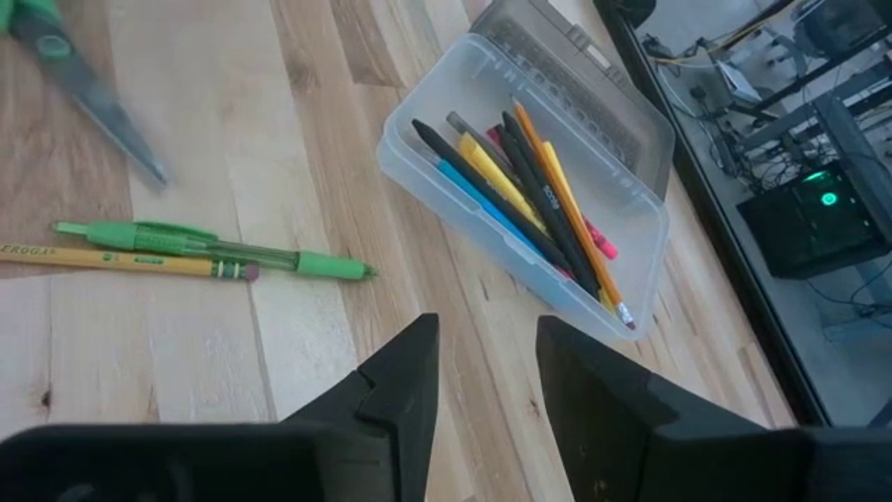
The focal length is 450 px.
Question: Are the jaws nearer the supply box at pixel [544, 181] or the yellow pencil at pixel [126, 258]?
(1) the supply box (2) the yellow pencil
Answer: (2) the yellow pencil

Question: What's the z-distance of the green pen at pixel [209, 248] from the camera?
(1) 21 centimetres (2) 40 centimetres (3) 11 centimetres (4) 77 centimetres
Answer: (1) 21 centimetres

Question: How much lateral travel brings the tool tip in line with the green pen at pixel [209, 248]?
(1) left: 12 centimetres (2) right: 12 centimetres
Answer: (1) left: 12 centimetres

